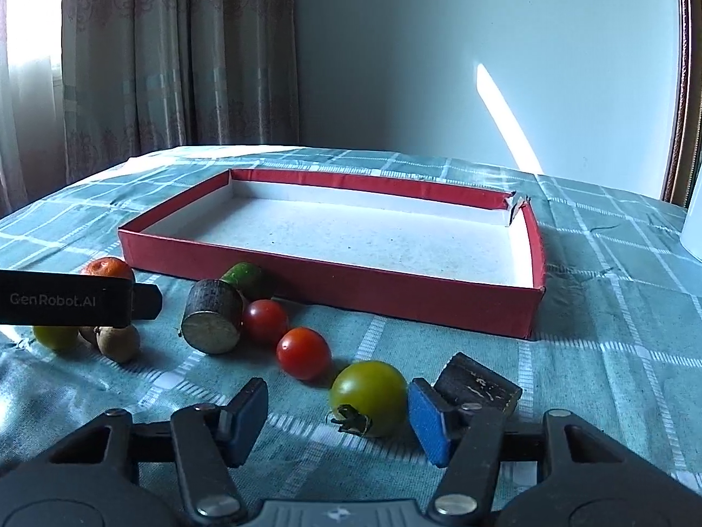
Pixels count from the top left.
Question: Determine the physical width of the red tomato at (304, 355).
Answer: About 1.1 inches.

Question: Report the depth value at the green tomato at (370, 392).
Answer: About 6.3 inches.

Question: Distance, the green tomato at (370, 392) to the cloth at (649, 346)?
Answer: About 8.3 inches.

